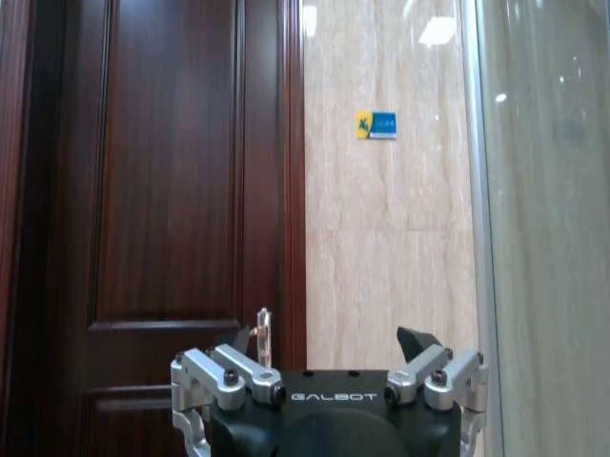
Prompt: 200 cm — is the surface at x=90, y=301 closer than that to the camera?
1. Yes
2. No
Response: 1

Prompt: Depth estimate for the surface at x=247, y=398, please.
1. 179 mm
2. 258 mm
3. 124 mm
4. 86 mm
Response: 3

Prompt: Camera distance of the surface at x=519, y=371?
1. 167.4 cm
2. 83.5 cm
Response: 2

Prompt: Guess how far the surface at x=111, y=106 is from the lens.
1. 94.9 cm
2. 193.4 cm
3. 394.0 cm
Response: 1

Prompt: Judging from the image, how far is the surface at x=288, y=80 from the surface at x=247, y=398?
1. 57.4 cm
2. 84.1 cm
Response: 2

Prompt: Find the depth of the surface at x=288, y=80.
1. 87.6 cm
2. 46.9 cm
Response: 1

